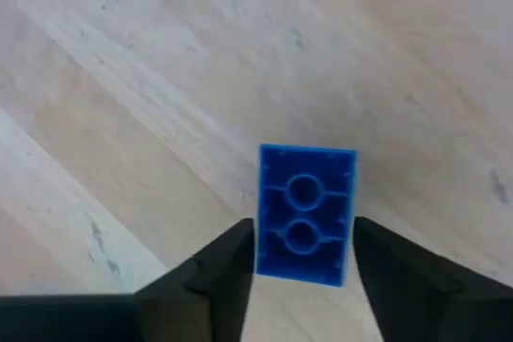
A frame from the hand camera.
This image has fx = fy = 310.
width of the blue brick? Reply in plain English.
I'd estimate 1.2 in.
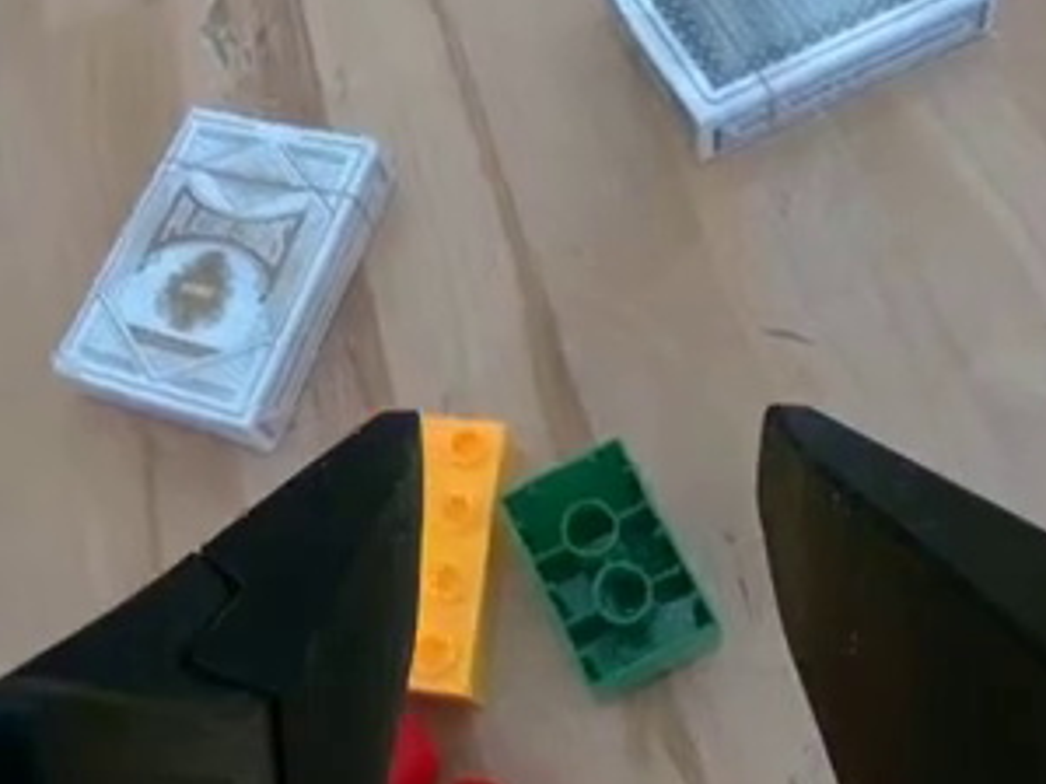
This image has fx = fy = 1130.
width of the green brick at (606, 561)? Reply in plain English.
I'd estimate 1.2 in.
